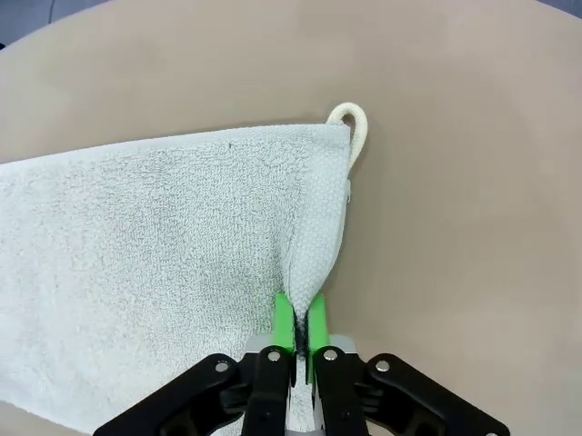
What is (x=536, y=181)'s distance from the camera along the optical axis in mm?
145

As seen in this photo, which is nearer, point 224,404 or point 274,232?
point 224,404

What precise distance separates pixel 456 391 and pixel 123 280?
200 millimetres

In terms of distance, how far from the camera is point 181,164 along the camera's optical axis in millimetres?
152

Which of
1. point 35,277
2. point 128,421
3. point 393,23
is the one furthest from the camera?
point 35,277

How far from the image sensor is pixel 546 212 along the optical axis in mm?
146

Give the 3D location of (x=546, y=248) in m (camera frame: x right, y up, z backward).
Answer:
(0.146, -0.013, -0.148)

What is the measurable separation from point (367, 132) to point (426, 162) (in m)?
0.03

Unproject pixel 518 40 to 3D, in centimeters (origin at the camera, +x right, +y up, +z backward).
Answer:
(13.2, 10.8, -13.7)

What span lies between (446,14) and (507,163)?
3.42 inches

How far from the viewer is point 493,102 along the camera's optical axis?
14.2 centimetres

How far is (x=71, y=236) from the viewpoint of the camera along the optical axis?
0.16m

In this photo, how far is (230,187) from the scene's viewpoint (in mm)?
151

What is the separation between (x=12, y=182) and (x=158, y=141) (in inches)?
4.72

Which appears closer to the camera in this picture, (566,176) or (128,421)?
(128,421)

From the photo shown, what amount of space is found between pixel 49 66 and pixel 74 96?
3.8 centimetres

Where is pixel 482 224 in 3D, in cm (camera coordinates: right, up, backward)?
(9.7, 0.0, -14.9)

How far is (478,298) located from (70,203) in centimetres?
23.2

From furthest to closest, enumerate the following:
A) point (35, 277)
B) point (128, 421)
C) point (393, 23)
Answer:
point (35, 277) → point (393, 23) → point (128, 421)

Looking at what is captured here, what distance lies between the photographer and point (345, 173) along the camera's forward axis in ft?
0.47

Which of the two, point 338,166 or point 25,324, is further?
point 25,324

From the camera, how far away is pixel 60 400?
17.6 cm

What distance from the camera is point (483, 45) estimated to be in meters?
0.14
